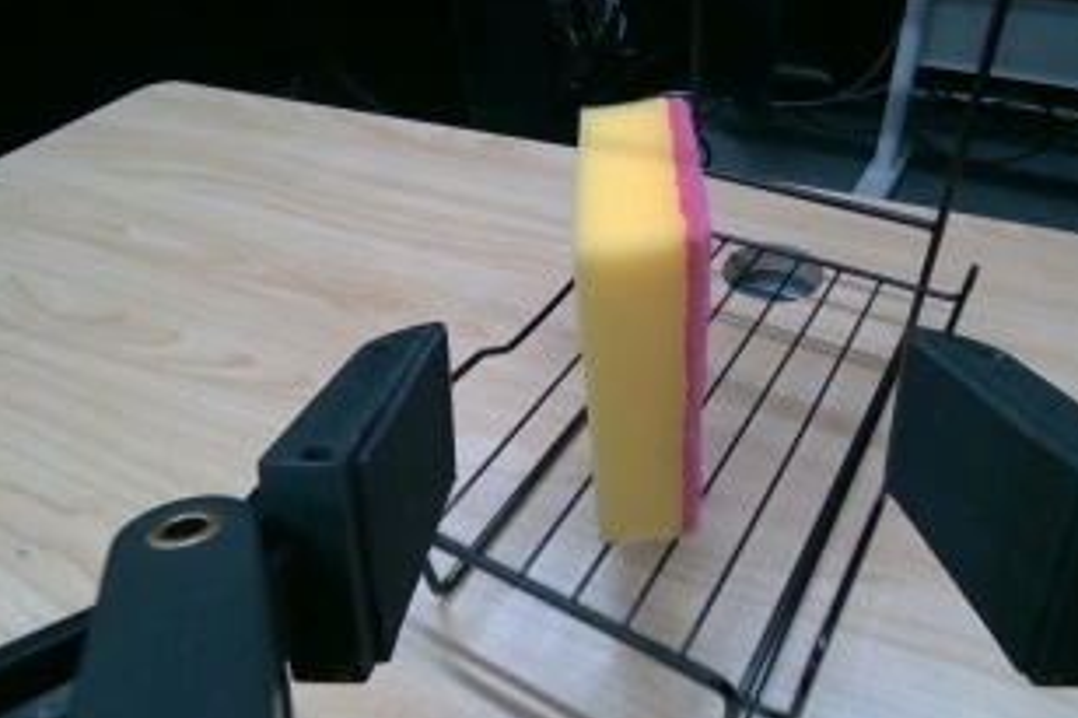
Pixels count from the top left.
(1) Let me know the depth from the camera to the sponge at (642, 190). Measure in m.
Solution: I'd say 0.175 m.
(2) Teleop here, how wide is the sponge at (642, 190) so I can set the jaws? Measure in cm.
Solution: Just about 2.9 cm.
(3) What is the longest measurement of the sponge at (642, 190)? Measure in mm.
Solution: It's 123 mm long.
